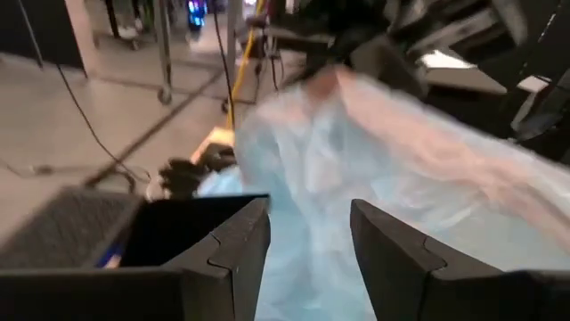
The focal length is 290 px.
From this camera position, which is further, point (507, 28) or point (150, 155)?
point (150, 155)

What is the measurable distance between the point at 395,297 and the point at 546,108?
2.146 m

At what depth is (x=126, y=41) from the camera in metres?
3.594

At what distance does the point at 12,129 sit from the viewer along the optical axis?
1989mm

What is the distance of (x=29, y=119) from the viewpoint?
2.112 metres

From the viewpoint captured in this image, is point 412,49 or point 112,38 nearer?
point 412,49

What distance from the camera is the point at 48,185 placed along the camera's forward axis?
1605mm

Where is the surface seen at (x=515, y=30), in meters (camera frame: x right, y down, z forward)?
(0.134, -0.078, 0.167)

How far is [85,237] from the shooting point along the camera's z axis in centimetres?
70.1

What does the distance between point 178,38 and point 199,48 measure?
390mm

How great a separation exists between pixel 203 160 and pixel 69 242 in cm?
37.9

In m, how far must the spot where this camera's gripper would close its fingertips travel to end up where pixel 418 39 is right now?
0.157

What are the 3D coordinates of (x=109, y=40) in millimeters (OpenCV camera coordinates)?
(-2249, -1549, 3600)

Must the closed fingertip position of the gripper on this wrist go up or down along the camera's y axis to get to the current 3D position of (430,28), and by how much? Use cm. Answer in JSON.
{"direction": "up", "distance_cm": 10.8}

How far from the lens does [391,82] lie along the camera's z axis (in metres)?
0.207

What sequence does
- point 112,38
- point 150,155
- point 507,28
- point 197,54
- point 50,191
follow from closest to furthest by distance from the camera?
point 507,28 → point 50,191 → point 150,155 → point 197,54 → point 112,38

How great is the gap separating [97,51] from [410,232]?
170.53 inches

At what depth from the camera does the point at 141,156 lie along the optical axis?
6.200ft

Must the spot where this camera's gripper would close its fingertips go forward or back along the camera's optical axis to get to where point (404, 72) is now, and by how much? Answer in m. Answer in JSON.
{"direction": "forward", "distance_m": 0.089}

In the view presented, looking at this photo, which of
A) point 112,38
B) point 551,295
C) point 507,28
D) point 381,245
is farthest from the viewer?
point 112,38

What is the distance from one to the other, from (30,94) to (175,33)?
4.372 ft

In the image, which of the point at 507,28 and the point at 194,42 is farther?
the point at 194,42

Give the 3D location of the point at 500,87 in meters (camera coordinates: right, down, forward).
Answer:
(0.648, -0.230, 0.869)

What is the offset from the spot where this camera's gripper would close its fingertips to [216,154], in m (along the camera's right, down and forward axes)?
(-0.185, -0.041, 0.606)

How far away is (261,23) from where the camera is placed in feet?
3.213

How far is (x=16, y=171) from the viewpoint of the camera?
1671 mm

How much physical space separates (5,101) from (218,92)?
168.3 cm
